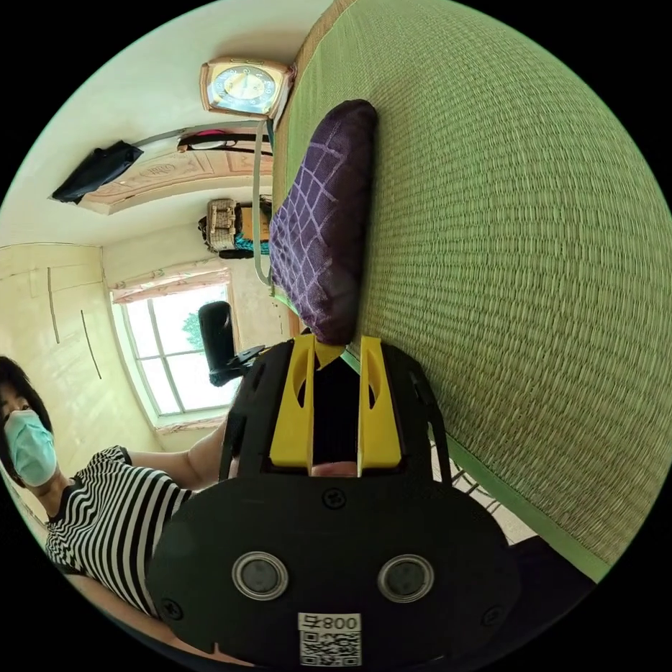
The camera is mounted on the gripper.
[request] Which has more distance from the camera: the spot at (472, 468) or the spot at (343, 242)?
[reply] The spot at (343, 242).
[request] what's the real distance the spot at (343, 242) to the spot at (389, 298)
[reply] Roughly 0.056m.
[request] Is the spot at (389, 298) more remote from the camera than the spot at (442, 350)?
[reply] Yes.
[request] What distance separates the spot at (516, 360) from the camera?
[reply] Roughly 0.061m.
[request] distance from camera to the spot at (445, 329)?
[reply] Roughly 0.096m.
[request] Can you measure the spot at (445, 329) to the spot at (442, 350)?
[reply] Roughly 0.011m.
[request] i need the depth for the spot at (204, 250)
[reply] Roughly 1.881m.
